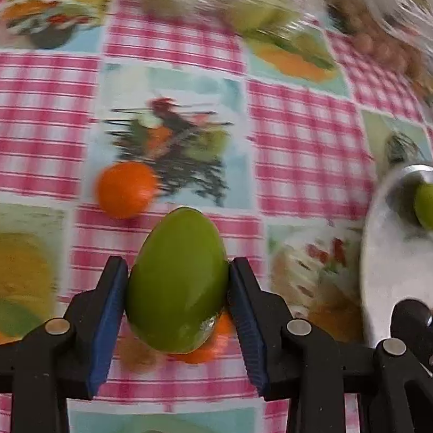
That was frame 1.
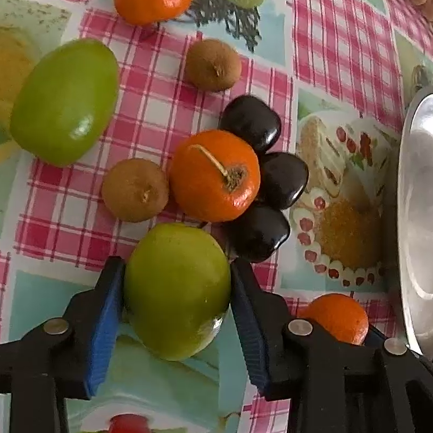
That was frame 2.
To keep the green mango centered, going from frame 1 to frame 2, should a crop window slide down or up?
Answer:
up
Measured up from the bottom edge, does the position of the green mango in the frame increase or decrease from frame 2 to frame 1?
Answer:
decrease
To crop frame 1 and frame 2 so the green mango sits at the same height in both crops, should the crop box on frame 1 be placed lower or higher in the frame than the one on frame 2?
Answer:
lower
